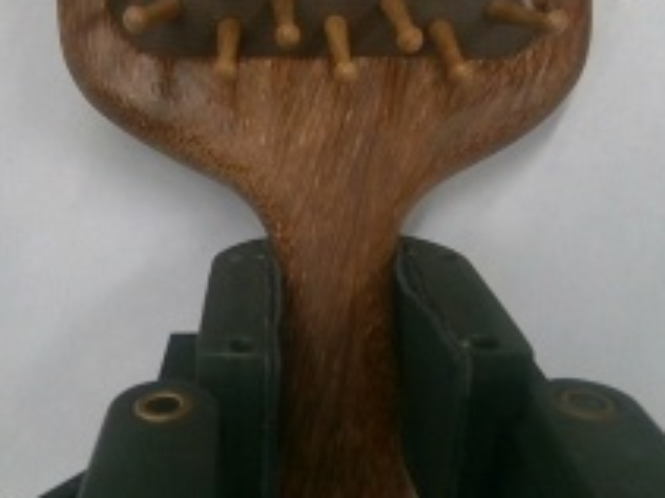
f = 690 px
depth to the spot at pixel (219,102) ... 9.0 centimetres
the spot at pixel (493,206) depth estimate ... 11.7 centimetres
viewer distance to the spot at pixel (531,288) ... 11.5 centimetres
